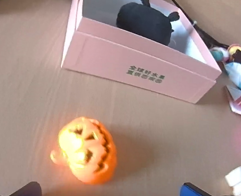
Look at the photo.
depth separation the orange pumpkin toy at [88, 153] to the pink box at [138, 71] (cm) = 10
the black plush toy at [146, 20] distance from lens (cm) = 30
which nearer the spot at pixel [72, 184] vs the spot at pixel [121, 151] = spot at pixel [72, 184]
more distant of the spot at pixel [104, 54] / the spot at pixel [86, 167] = spot at pixel [104, 54]
depth of the spot at pixel [20, 66] (cm) = 22
